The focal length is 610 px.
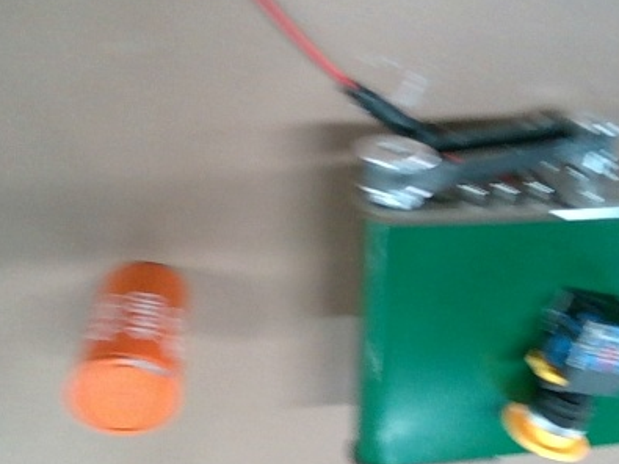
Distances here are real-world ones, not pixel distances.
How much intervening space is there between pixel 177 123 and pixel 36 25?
69 mm

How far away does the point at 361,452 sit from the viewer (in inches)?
12.39

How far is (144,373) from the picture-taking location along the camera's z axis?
0.848ft

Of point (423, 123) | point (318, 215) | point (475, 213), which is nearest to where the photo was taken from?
point (475, 213)

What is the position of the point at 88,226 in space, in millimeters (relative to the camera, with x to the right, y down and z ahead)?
(-111, -2, 308)

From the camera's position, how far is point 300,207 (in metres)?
0.315

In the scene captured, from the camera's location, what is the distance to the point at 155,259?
1.053 ft

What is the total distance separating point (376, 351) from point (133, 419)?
0.114 m

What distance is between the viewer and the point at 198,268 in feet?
1.071

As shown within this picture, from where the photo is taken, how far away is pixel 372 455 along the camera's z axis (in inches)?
12.31

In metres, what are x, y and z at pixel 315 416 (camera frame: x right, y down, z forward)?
(0.004, 0.120, 0.391)

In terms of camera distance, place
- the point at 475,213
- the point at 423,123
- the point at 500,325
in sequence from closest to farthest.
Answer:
the point at 475,213 → the point at 500,325 → the point at 423,123

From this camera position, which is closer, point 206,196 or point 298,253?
point 206,196

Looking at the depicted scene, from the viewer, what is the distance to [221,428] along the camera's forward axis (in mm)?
387

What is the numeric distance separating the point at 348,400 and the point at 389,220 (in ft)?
0.601

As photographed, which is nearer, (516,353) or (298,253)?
(516,353)

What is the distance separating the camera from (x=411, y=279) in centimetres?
26.0

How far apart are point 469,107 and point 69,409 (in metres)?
0.288

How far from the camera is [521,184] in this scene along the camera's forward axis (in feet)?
0.845

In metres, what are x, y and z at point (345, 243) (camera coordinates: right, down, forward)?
(0.020, 0.007, 0.328)

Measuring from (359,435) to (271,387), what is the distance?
81 mm

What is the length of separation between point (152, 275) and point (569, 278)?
202mm
